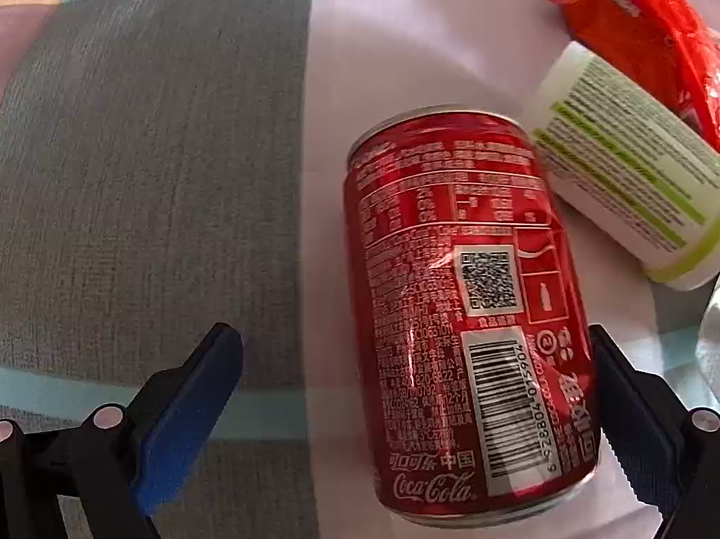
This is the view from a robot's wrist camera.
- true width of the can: 55 millimetres
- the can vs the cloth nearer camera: The can
